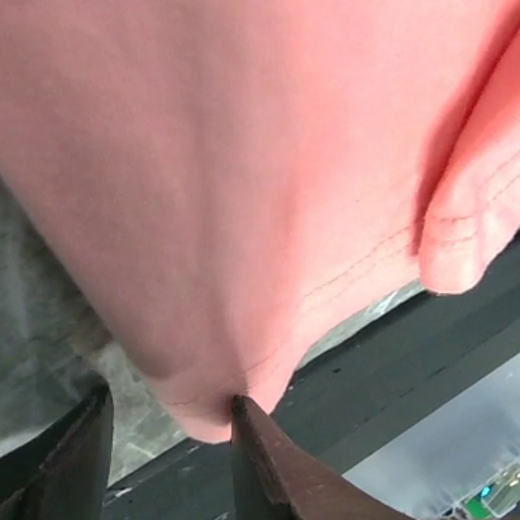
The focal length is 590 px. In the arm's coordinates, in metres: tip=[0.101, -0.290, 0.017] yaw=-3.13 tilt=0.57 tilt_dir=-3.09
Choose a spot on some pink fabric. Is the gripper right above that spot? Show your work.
Pink fabric: at (244, 152)
Where the gripper would land: (169, 405)
Gap right in the picture ≈ 0.017 m
Gap up in the picture ≈ 0.069 m
Picture right, in the arm's axes = (cos(yaw), sin(yaw)) = (cos(-3.13), sin(-3.13)) = (-1.000, -0.012)
Picture up, in the arm's axes = (-sin(yaw), cos(yaw)) = (0.012, -1.000)
Move = gap right × picture right + gap up × picture up = 0.017 × (-1.000, -0.012) + 0.069 × (0.012, -1.000) = (-0.016, -0.069) m
New position = tip + move = (0.101, -0.290) + (-0.016, -0.069) = (0.085, -0.359) m
Length of the move = √((-0.016)² + (-0.069)²) = 0.071 m
Lined up (within 0.02 m)? 0.071 ≥ 0.02, so no
